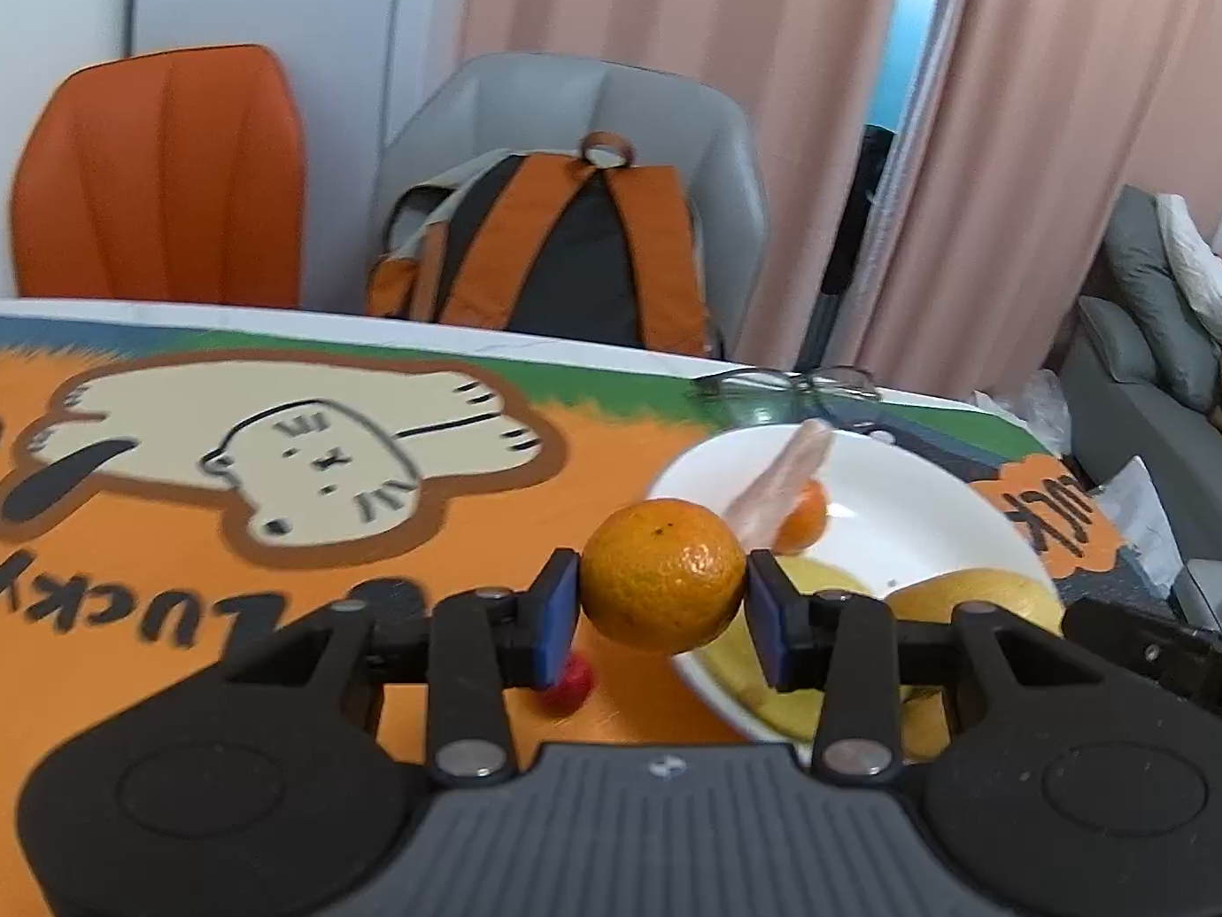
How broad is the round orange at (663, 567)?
33 mm
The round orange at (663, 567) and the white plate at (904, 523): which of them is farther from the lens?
the white plate
